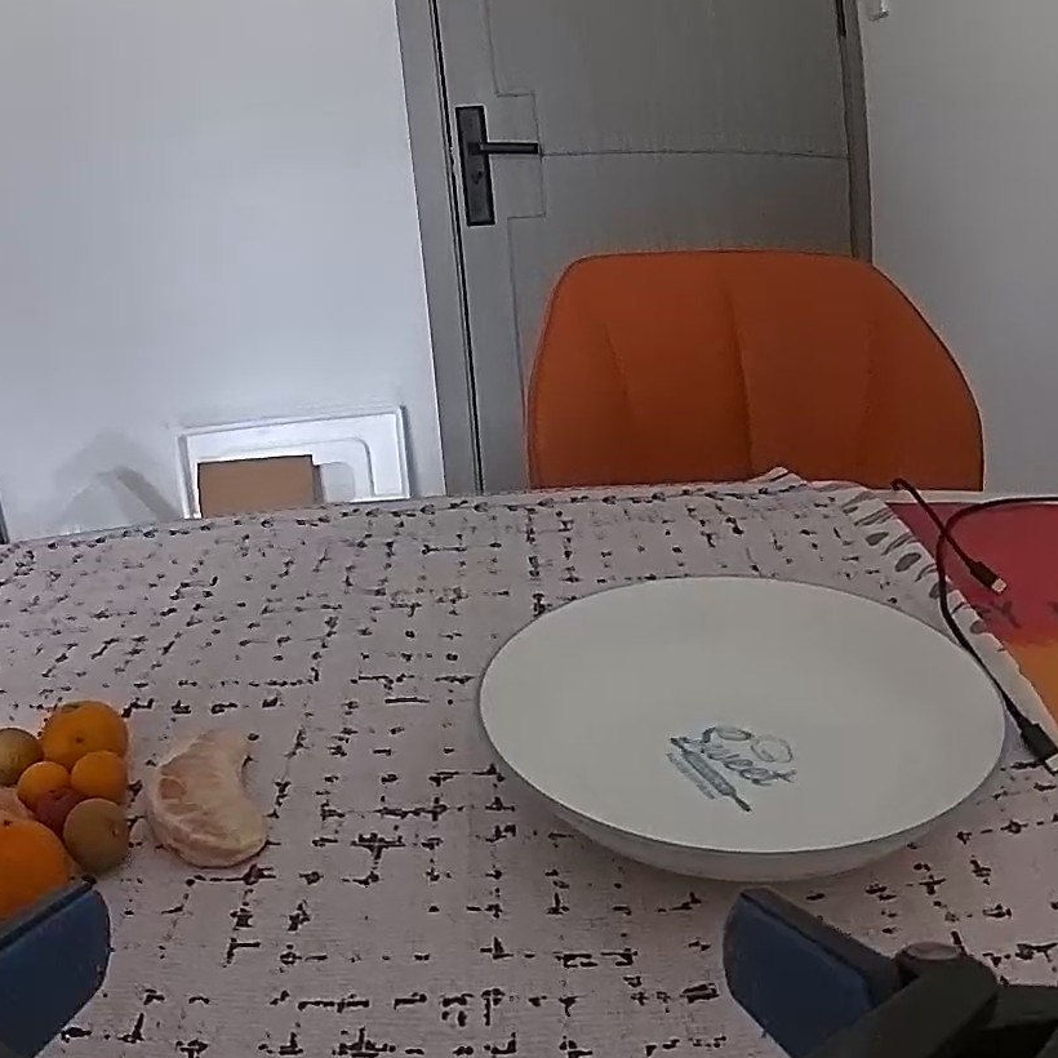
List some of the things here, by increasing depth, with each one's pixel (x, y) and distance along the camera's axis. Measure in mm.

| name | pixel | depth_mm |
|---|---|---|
| brown kiwi fruit | [96, 832] | 347 |
| peeled citrus segment | [199, 805] | 359 |
| orange fruit | [41, 778] | 383 |
| white plate | [745, 729] | 385 |
| orange fruit | [103, 774] | 386 |
| orange fruit | [78, 729] | 401 |
| orange chair | [671, 367] | 883 |
| brown cardboard box | [248, 485] | 1910 |

